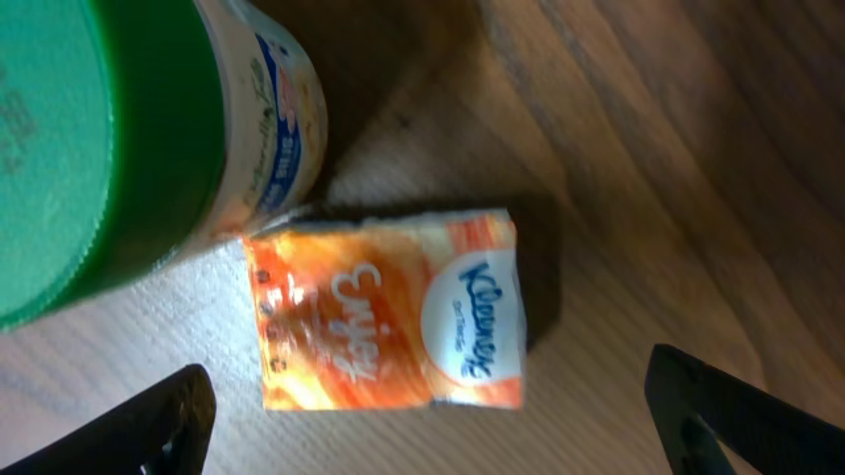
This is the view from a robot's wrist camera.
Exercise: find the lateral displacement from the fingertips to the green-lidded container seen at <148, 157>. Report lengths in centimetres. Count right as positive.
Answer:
-3.5
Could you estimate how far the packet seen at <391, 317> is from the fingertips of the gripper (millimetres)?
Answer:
21
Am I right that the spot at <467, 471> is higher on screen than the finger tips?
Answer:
no
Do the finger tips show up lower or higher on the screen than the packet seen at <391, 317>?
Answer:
lower
